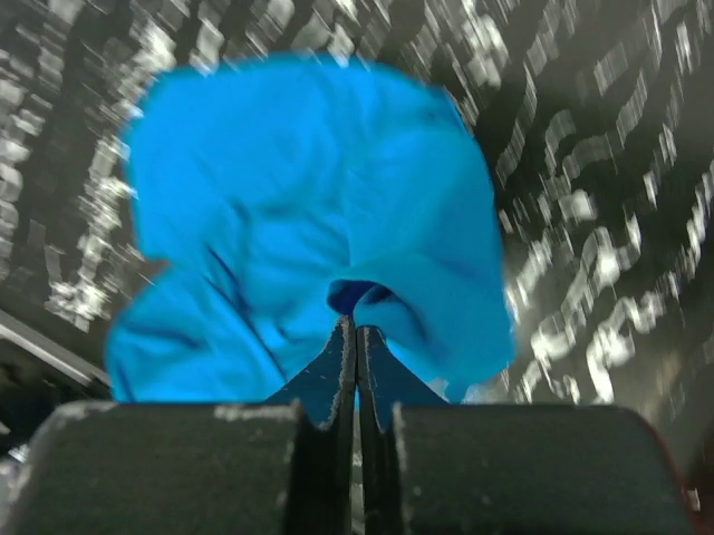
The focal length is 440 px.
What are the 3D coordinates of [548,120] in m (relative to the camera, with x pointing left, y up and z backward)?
(-0.143, 0.116, -0.331)

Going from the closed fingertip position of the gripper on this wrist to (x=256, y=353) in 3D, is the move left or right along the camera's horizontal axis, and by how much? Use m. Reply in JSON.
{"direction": "left", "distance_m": 0.084}

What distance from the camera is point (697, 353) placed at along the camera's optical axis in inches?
12.18

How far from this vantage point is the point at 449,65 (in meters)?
0.35

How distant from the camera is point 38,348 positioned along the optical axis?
1.513 feet

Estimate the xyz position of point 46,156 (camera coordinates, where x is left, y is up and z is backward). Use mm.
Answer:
(332, 122, -455)

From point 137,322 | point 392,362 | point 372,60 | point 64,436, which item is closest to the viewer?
point 64,436

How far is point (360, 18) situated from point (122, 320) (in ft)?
1.16

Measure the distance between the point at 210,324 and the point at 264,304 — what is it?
0.05 meters

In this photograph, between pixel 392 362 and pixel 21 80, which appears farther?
pixel 21 80

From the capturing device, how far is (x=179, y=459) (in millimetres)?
32

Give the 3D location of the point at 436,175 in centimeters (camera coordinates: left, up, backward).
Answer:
(-5.6, 7.2, -32.4)

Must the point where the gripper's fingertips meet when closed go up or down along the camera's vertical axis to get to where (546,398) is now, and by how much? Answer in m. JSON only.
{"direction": "down", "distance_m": 0.078}

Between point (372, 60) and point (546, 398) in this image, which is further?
point (372, 60)

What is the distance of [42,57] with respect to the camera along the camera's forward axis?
0.45 m

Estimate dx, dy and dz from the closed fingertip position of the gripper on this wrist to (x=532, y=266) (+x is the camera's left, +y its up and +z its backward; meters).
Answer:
(-0.134, 0.024, -0.187)

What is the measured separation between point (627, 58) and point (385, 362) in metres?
0.34

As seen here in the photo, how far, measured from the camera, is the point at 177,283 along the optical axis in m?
0.40

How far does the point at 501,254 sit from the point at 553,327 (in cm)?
6.8

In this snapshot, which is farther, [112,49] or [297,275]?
[112,49]

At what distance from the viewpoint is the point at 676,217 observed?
311 millimetres

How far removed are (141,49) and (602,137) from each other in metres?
0.42

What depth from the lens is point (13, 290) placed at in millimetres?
471

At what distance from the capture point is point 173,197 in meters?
0.41

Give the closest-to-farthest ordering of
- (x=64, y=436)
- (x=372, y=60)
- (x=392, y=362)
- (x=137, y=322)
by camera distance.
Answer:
(x=64, y=436) → (x=392, y=362) → (x=372, y=60) → (x=137, y=322)

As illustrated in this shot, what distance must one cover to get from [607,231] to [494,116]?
0.12 metres

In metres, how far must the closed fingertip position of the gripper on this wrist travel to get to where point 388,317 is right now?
0.02
